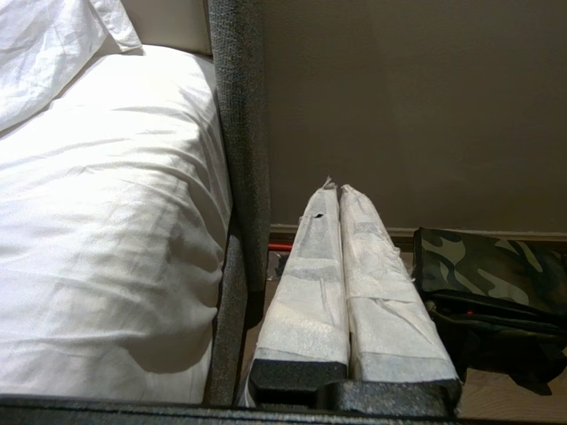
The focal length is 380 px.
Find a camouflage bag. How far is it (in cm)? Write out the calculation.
Position in the image: (498, 285)
Edges: (485, 369), (507, 239)
Apparent span = sqrt((507 - 485)^2 + (369 - 239)^2) = 132 px
Actual span ≈ 27.9 cm
Depth = focal length * actual span / apparent span = 380 * 27.9 / 132 = 80.3 cm
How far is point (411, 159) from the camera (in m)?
0.875
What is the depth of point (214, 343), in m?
0.501
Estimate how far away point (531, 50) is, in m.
0.706
